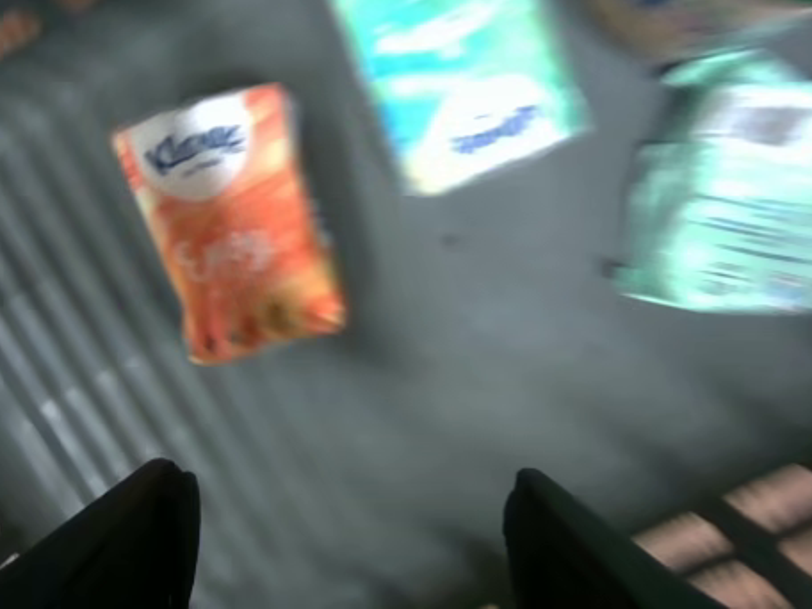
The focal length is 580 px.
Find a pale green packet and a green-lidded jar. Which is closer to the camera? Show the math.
Pale green packet: pixel (775, 196), depth ≈ 16.8 cm
Green-lidded jar: pixel (679, 11), depth ≈ 14.1 cm
Comparison: 14.1 < 16.8
Closer: green-lidded jar
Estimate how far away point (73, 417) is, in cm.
20.8
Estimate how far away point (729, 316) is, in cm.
19.3
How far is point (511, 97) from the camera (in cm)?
15.9
